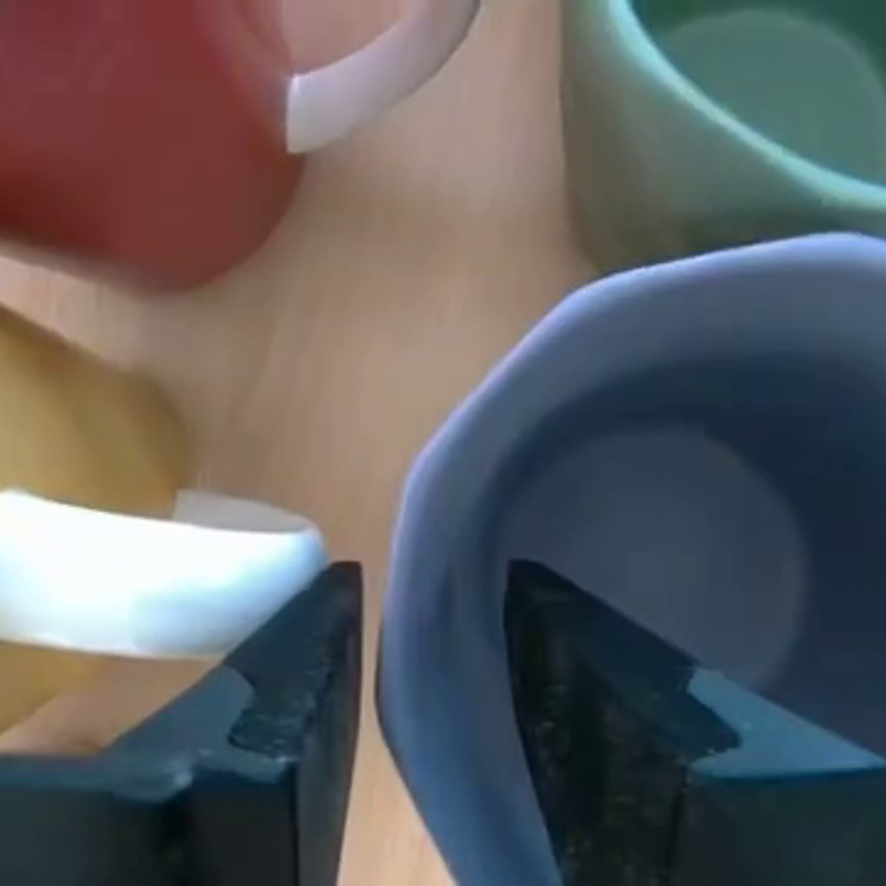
If each half of the frame held a separate inventory, which half's inventory, right or left, would contain the white handle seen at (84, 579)?
left
Which edge of the image, left or right, is the terracotta-sided mug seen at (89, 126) closer to than the gripper is?
left
